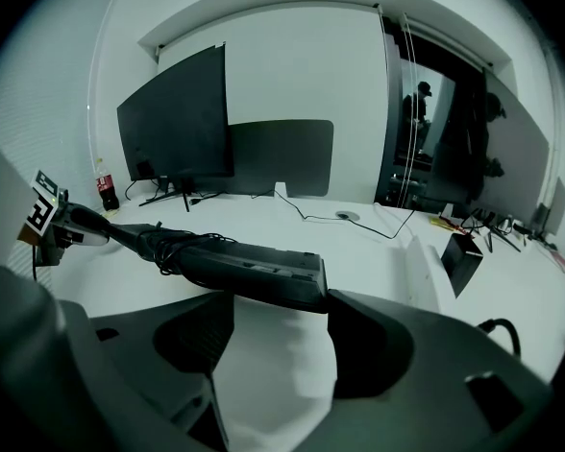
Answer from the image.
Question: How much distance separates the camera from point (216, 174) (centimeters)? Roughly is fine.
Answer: 39

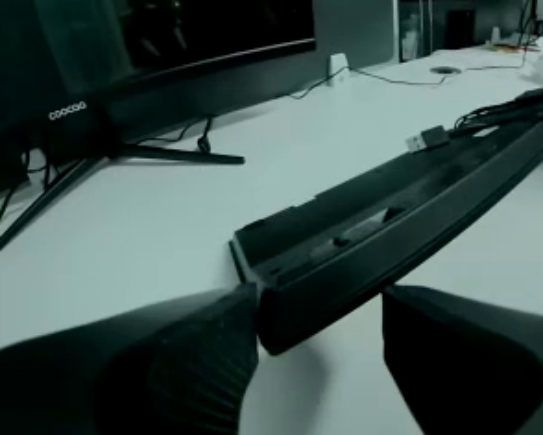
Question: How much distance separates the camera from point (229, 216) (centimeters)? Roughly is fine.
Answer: 25

